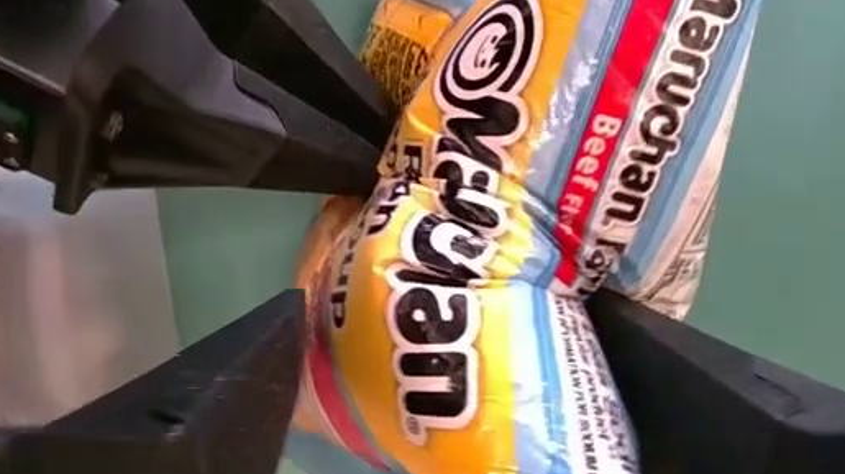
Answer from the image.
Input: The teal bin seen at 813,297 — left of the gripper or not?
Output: No
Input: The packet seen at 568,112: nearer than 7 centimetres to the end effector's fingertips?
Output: Yes
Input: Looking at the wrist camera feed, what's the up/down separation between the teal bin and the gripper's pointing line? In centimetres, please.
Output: Go 0.2 centimetres up.
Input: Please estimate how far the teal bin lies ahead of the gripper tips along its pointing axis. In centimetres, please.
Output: The teal bin is 0.5 centimetres ahead.
